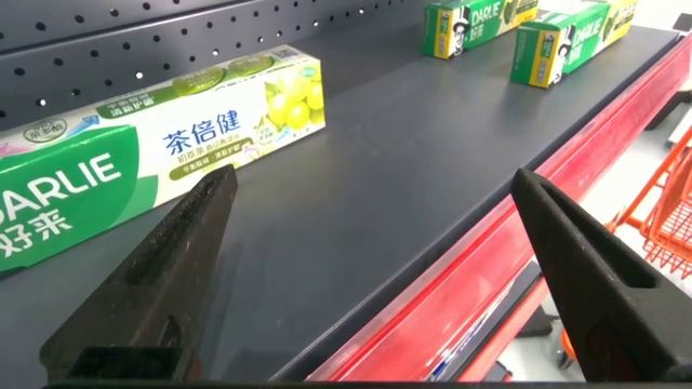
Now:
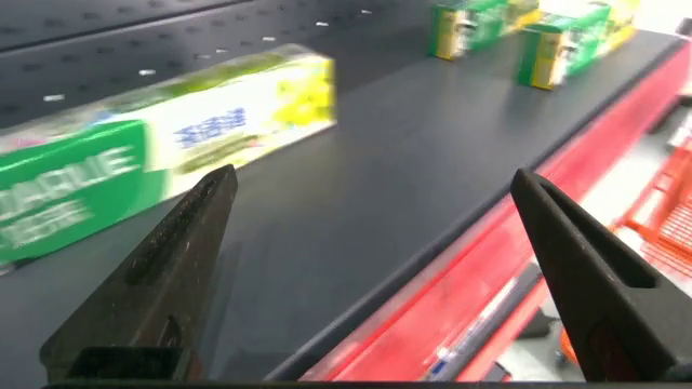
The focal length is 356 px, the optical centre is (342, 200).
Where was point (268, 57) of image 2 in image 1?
[261, 59]
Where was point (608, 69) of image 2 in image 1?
[606, 66]
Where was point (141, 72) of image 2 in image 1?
[137, 75]
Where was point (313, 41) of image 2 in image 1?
[307, 42]
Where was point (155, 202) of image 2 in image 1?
[148, 208]
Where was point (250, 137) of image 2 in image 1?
[244, 140]
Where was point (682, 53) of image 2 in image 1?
[683, 49]
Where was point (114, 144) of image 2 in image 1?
[105, 149]
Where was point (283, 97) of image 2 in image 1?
[276, 100]
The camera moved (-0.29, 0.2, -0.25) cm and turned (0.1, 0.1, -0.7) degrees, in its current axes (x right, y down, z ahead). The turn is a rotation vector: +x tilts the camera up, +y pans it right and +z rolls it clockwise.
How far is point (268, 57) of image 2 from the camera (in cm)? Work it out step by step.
Same point in image 1: (261, 59)
Lens distortion: small
With the camera's turn undone = (261, 59) rotated by (-0.1, -0.1, 0.7) degrees = (262, 59)
Shift in x = 262 − 268 = -6 px, too small to triangulate
Estimated depth ≈ 23.0 cm
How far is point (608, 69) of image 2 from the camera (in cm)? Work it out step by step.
Same point in image 1: (606, 66)
Lens distortion: small
With the camera's turn undone = (606, 66) rotated by (-0.1, -0.1, 0.7) degrees = (606, 70)
Shift in x = 606 − 608 = -2 px, too small to triangulate
Estimated depth ≈ 32.7 cm
